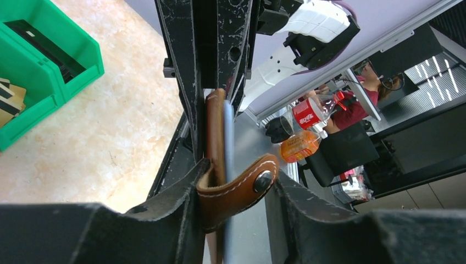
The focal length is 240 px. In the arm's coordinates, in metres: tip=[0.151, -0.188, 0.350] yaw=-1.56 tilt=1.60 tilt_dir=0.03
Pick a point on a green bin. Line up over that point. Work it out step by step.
Green bin: at (29, 70)
Where the gripper would land: (65, 263)
Error right in the image ≈ -0.171 m
Error up in the image ≈ 0.224 m
Image right, in the arm's axes = (cos(yaw), sin(yaw)) = (cos(-1.56), sin(-1.56)) = (0.011, -1.000)
Image up, in the arm's axes = (-sin(yaw), cos(yaw)) = (1.000, 0.011)
Move = error right * image right + error up * image up = -0.171 * (0.011, -1.000) + 0.224 * (1.000, 0.011) = (0.222, 0.173) m
New position = tip + move = (0.151, -0.188) + (0.222, 0.173) = (0.373, -0.015) m
Length of the move = sqrt(0.222^2 + 0.173^2) = 0.281 m
Already lined up (within 0.02 m)? 0.281 >= 0.02, so no
